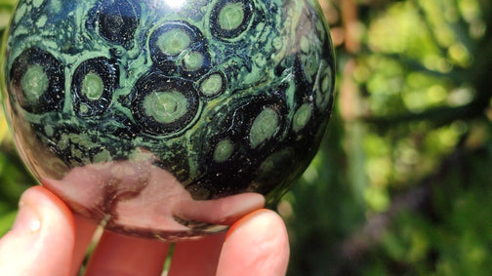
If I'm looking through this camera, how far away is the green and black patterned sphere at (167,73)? 19.6 cm.
